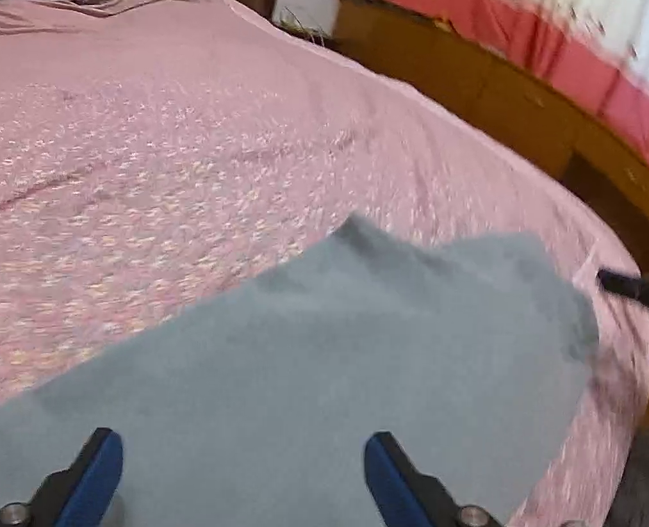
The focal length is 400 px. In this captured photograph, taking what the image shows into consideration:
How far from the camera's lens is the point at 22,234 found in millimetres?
193

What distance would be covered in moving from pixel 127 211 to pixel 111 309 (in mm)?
82

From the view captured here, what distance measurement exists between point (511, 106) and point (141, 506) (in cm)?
197.0

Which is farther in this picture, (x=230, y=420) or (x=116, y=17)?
(x=116, y=17)

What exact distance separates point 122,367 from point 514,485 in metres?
0.240

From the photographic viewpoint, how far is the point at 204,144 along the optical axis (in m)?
0.342

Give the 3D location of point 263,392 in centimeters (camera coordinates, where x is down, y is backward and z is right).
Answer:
(6.3, -18.5, -2.9)

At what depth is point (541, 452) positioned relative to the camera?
0.228 metres

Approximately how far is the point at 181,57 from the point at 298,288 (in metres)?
0.633

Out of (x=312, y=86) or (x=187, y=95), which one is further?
(x=312, y=86)

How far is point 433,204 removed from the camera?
0.392 metres

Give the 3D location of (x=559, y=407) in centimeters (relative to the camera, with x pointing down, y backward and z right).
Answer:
(10.2, -26.2, 19.6)

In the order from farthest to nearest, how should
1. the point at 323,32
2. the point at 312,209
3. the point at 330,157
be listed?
the point at 323,32
the point at 330,157
the point at 312,209

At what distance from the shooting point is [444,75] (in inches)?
70.63

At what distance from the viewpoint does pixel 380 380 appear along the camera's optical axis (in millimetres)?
219

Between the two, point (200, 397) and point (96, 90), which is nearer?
point (200, 397)

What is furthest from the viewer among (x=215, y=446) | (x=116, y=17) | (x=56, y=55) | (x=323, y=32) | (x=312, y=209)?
(x=323, y=32)

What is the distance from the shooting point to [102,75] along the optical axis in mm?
485

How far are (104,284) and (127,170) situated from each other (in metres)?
0.123

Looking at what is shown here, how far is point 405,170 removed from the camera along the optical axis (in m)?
0.437

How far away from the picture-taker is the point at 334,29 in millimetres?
2164

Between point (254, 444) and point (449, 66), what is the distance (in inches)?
81.20

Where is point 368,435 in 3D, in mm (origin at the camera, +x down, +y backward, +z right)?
(86, -188, 25)
